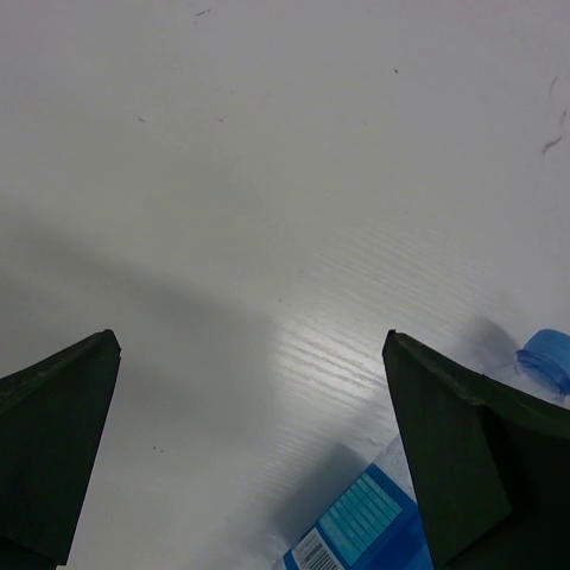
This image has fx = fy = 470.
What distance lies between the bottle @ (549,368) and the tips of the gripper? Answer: Around 173 millimeters to the bottle @ (549,368).
